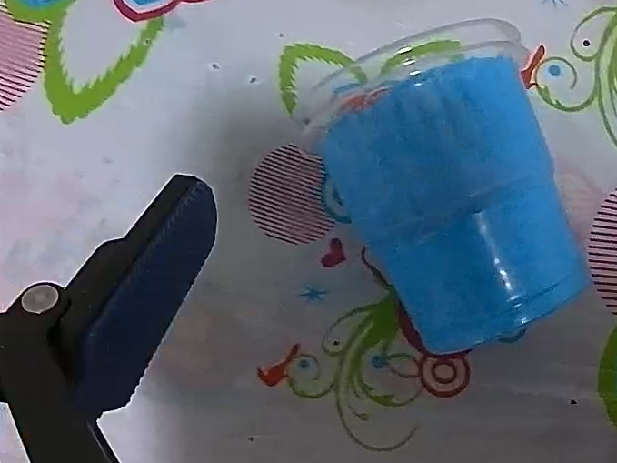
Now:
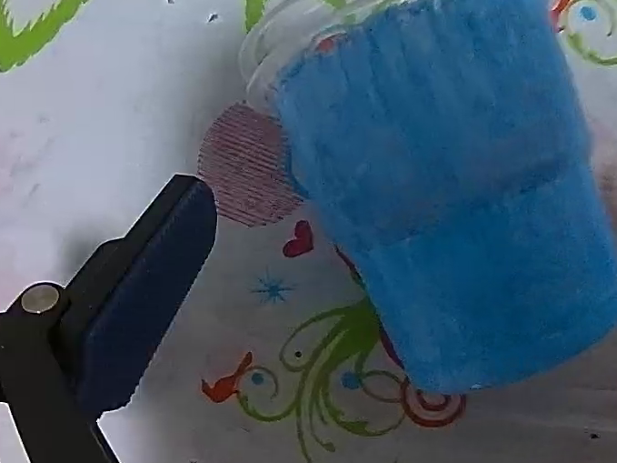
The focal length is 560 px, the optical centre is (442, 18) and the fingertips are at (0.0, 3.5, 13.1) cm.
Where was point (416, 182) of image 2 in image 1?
[433, 194]
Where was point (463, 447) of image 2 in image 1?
[470, 412]
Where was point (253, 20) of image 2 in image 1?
[286, 82]
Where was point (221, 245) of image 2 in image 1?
[271, 259]
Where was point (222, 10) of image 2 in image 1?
[259, 74]
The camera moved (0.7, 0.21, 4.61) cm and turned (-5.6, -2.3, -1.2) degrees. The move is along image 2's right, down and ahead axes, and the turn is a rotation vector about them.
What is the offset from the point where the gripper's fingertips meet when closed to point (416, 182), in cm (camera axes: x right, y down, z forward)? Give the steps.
In image 1: (433, 194)
Lens distortion: small
Without the rotation = (433, 194) rotated by (5.6, 2.3, 1.2) degrees = (452, 135)
Parallax in y = 135 - 182 = -47 px
Pixels from centre = 135 - 18 = 117 px
Depth = (focal length * move down - pixels from centre * move ahead) / parallax = (560 * 0.21 - 117 * 4.61) / (-47) = (117.6 - 539.37) / (-47) = -421.77 / (-47) = 9.0 cm
Right of the camera = (x - centre x) * depth / focal length = (416 - 442) * 9.0 / 560 = -0.4 cm
Down from the camera = (y - centre y) * depth / focal length = (182 - 18) * 9.0 / 560 = 2.6 cm
Offset = (right, down, depth) - fingertips = (-0.4, 2.6, 9.0) - (0.0, 3.5, 13.1) = (-0.4, -0.9, -4.1) cm
Between the fingers? no
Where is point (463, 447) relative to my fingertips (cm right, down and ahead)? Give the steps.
In image 1: (470, 412)
Lens distortion: too large to triangulate
Depth by eye ~ 11.2 cm
Right of the camera ~ 0.6 cm
Down from the camera ~ 11.0 cm
Offset = (right, down, depth) - fingertips = (0.6, 11.0, 11.2) - (0.0, 3.5, 13.1) = (0.6, 7.5, -1.9) cm
Between the fingers? no
